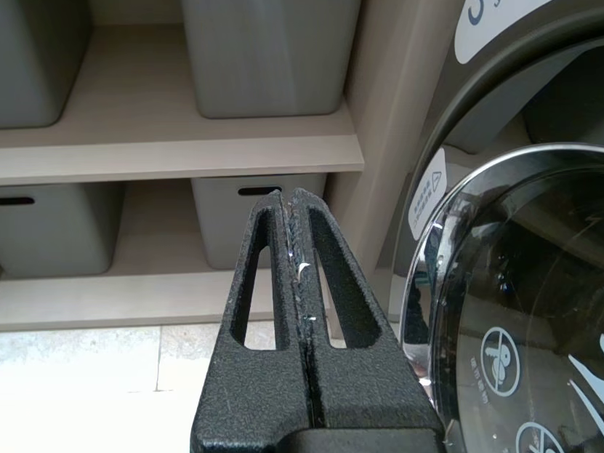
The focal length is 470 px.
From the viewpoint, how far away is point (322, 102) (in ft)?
2.33

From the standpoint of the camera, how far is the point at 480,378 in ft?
1.30

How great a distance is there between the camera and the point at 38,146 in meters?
0.65

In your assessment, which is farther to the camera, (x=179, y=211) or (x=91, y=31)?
(x=179, y=211)

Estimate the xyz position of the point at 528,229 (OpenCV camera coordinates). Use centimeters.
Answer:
(15.2, 0.2, 33.4)

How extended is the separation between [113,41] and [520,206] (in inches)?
31.46

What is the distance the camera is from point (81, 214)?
81.1cm

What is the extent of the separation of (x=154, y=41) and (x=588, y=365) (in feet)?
2.77

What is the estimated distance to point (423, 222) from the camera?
43.8 centimetres

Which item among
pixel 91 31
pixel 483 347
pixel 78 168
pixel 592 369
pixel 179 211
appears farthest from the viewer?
pixel 179 211

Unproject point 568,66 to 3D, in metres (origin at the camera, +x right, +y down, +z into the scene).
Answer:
(0.161, -0.097, 0.298)

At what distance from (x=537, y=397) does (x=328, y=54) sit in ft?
1.60

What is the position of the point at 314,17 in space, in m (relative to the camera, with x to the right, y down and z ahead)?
(0.015, -0.269, 0.599)

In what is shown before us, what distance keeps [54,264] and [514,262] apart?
872 millimetres

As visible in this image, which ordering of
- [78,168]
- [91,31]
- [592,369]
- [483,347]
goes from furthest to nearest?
[91,31] → [78,168] → [483,347] → [592,369]

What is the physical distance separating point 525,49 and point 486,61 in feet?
0.12

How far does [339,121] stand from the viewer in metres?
0.72

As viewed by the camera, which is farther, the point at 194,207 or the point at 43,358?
the point at 194,207

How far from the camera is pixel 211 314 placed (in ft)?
3.07

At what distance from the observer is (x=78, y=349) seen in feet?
2.91

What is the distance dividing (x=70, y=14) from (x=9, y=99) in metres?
0.20

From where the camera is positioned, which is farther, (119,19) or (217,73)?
(119,19)

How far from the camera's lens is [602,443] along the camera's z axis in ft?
0.92
